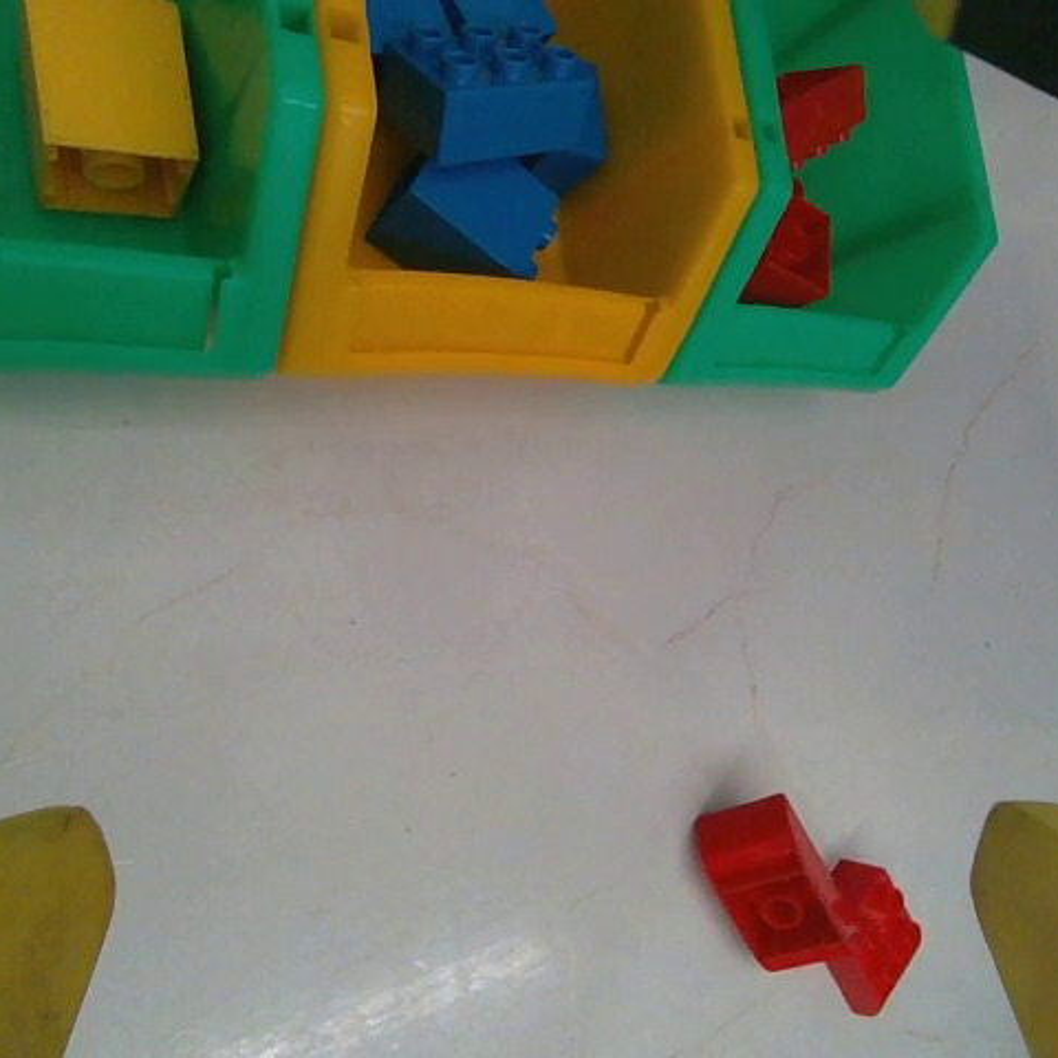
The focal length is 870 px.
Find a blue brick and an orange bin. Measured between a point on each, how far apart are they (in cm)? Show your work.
Blue brick: at (463, 219), depth ≈ 23.3 cm
Orange bin: at (629, 265), depth ≈ 26.3 cm
Gap across the image ≈ 4.8 cm
Depth gap = 26.3 − 23.3 = 3.0 cm
Distance = √(gap across the image² + depth gap²) = √(4.8² + 3.0²) = 5.7 cm
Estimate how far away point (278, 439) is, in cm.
23.5
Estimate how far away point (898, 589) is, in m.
0.370
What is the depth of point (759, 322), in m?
0.274
